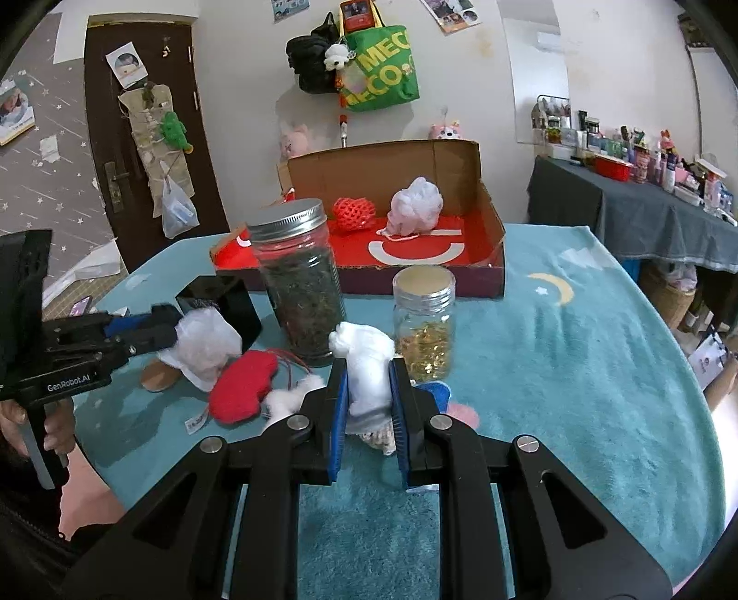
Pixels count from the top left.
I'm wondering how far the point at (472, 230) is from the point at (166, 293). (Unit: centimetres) 51.4
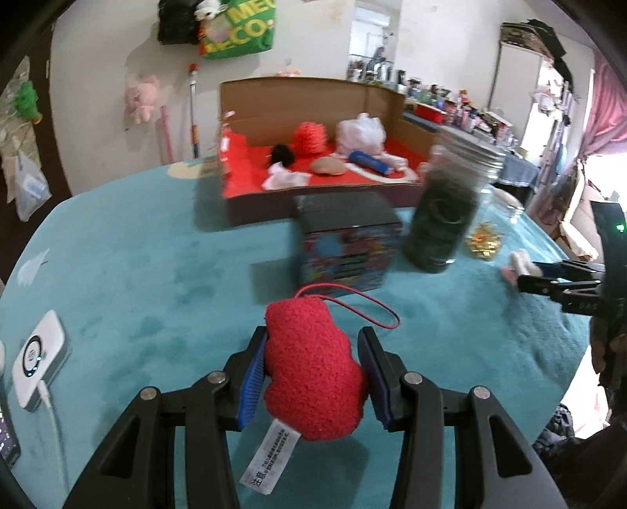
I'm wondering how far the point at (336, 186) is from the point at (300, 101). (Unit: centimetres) 27.4
